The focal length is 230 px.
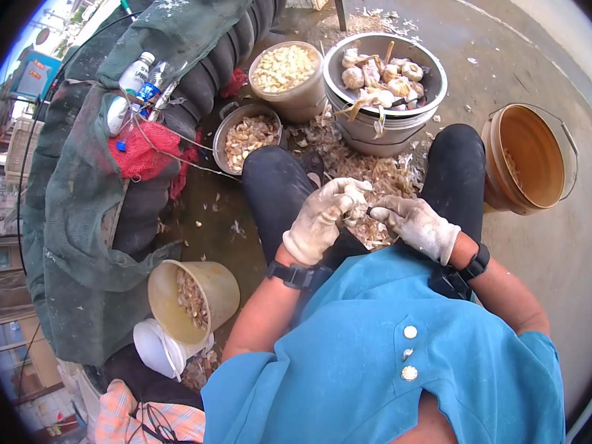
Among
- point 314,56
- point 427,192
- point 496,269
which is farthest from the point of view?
point 314,56

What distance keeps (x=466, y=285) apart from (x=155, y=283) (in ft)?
3.11

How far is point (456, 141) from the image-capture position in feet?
1.05

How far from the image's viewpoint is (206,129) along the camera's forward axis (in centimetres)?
98.1

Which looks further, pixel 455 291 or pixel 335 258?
pixel 335 258

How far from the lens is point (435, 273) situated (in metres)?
0.28

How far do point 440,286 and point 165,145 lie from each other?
58.5cm

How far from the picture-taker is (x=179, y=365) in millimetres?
671

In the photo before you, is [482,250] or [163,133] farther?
[163,133]

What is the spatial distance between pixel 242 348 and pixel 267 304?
82 millimetres

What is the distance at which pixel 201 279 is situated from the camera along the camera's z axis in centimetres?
70.0

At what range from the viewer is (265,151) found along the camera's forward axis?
0.41m

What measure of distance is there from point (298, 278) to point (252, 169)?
0.696 ft

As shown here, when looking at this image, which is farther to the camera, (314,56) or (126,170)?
(314,56)

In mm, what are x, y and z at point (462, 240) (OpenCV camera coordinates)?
(227, 24, 248)

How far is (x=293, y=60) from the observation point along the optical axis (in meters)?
0.64

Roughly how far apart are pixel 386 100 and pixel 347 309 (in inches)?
16.82

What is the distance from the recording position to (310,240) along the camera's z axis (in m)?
0.32

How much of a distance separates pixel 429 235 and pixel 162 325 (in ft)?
2.94

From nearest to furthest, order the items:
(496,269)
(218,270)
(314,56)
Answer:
(496,269) → (314,56) → (218,270)

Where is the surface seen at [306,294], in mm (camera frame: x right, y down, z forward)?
(16, 116, 353)

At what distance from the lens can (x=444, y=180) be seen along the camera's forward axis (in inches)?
13.31

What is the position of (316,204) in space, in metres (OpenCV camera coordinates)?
(0.029, -0.025, 0.319)
